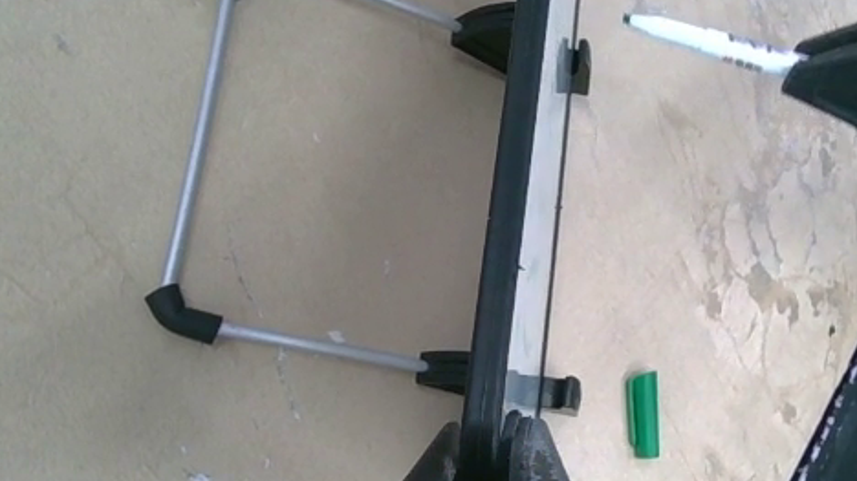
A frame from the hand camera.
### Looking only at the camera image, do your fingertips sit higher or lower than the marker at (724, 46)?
The fingertips are lower in the camera image.

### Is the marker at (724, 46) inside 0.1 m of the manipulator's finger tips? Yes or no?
No.

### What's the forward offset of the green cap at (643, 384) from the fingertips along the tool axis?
Something like 0.147 m.

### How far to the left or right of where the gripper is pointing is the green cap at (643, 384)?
0.058 m to the right.

